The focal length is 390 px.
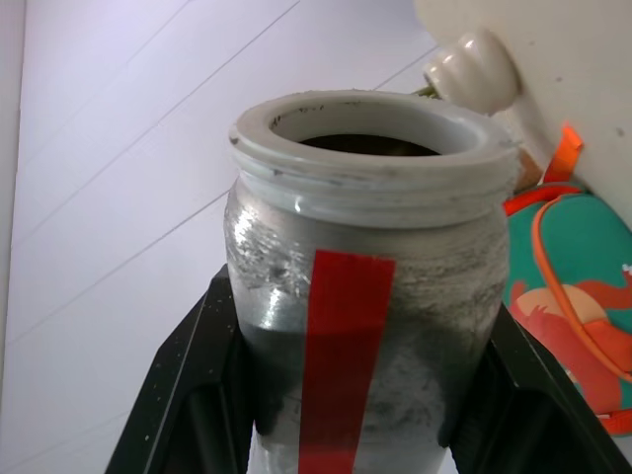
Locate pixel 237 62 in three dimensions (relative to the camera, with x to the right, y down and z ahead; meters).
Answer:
(-0.164, -0.371, 0.811)

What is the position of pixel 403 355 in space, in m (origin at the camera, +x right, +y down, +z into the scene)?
(0.013, 0.017, 0.057)

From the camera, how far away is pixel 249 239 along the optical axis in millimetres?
58

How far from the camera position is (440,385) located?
0.201 ft

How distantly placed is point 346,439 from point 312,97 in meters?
0.058

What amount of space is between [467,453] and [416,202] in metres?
0.048

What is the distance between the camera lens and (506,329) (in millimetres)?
68

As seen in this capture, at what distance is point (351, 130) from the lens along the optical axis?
0.230 ft

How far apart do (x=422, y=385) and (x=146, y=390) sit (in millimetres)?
42

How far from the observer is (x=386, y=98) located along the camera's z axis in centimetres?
6.7

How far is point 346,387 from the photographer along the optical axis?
0.195 ft

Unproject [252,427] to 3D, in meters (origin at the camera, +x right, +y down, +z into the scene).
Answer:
(-0.012, 0.037, 0.075)

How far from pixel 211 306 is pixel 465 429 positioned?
0.166 ft

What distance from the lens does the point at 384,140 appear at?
7.1 centimetres

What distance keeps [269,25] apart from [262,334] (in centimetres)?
86.8

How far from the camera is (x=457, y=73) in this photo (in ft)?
1.199

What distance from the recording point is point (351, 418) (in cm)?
6.2

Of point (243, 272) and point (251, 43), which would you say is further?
point (251, 43)

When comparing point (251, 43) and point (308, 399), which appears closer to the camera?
point (308, 399)

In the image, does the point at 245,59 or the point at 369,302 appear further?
the point at 245,59

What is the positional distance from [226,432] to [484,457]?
0.043 metres
